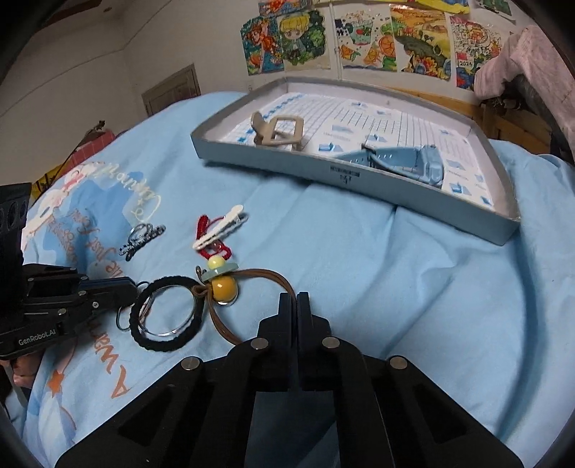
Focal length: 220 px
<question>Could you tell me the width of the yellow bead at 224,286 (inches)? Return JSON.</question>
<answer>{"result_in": 0.6}</answer>
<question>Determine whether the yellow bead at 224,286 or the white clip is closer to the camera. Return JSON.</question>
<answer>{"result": "yellow bead"}</answer>
